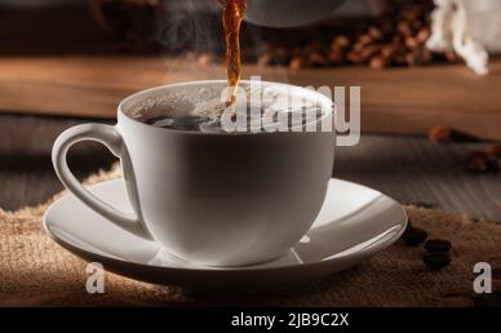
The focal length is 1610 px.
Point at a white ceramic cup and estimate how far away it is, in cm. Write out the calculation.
Position in the image: (211, 182)
Opposite edges: (53, 161), (324, 195)
Apparent size = √((324 - 53)² + (195 - 161)²) = 273 px
True size ≈ 11.0 cm
Depth = focal length × true size / apparent size = 1610 × 11.0 / 273 = 64.9 cm
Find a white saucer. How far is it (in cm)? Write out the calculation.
Position in the image: (306, 262)
Opposite edges: (51, 236), (399, 236)
Apparent size = 399 - 51 = 348 px
True size ≈ 14.6 cm
Depth = focal length × true size / apparent size = 1610 × 14.6 / 348 = 67.5 cm
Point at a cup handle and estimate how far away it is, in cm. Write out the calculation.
Position in the image: (80, 190)
Opposite edges: (71, 128), (146, 239)
Apparent size = √((146 - 71)² + (239 - 128)²) = 134 px
True size ≈ 5.5 cm
Depth = focal length × true size / apparent size = 1610 × 5.5 / 134 = 66.1 cm
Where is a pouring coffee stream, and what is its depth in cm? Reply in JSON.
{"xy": [231, 30], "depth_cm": 69.3}
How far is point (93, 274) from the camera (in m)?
0.663
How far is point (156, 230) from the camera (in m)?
0.661
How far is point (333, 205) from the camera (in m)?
0.719
